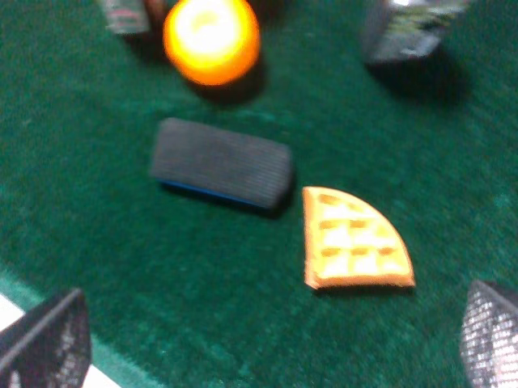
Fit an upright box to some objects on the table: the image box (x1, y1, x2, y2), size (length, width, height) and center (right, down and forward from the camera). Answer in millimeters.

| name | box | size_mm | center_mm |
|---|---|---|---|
| toy waffle wedge | [303, 187, 415, 289] | [86, 81, 37] | [82, 37, 415] |

